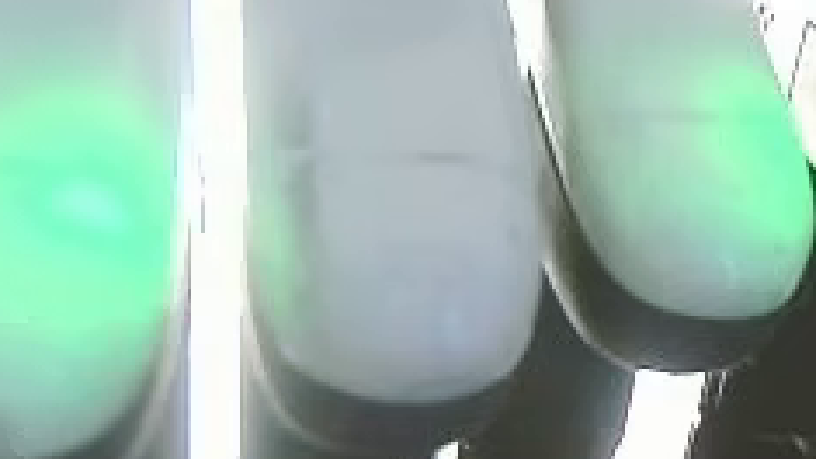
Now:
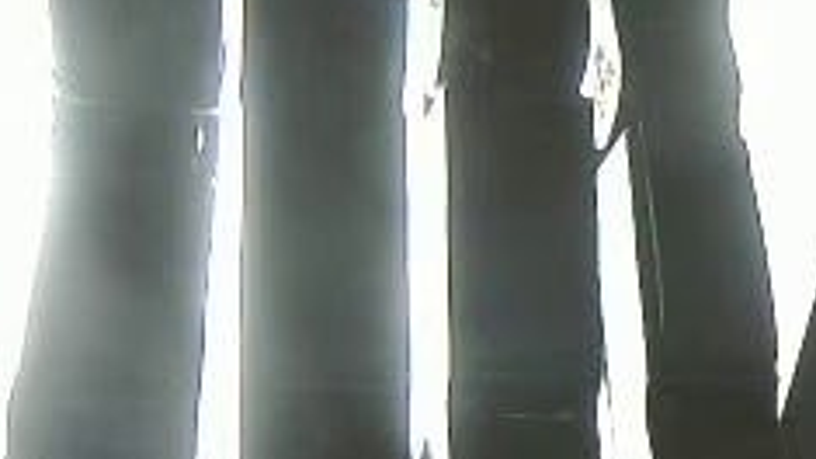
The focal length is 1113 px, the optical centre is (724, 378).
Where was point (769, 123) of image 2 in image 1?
out of view
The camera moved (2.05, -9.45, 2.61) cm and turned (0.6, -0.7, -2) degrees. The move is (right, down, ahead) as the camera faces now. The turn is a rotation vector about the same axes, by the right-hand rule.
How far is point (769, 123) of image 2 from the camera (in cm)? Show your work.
Same point in image 1: out of view, so can't triangulate
Depth ≈ 48.8 cm
